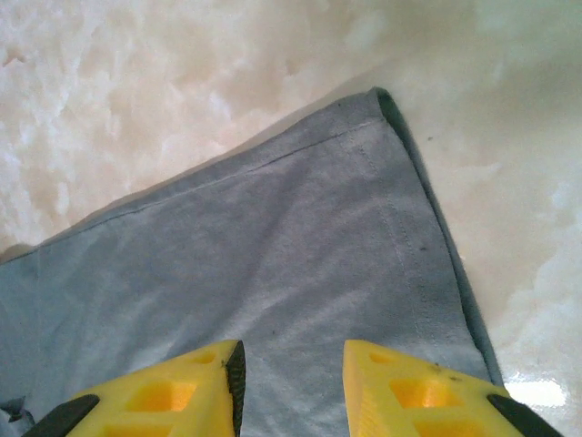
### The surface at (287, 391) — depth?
Roughly 20.5 cm.

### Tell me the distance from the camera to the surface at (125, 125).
Roughly 21.8 cm.

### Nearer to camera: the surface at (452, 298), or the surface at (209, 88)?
The surface at (452, 298).

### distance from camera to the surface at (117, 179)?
Roughly 23.1 cm.

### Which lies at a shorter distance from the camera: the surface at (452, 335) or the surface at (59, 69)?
The surface at (452, 335).

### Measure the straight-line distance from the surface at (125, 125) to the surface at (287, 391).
Roughly 18.6 cm.

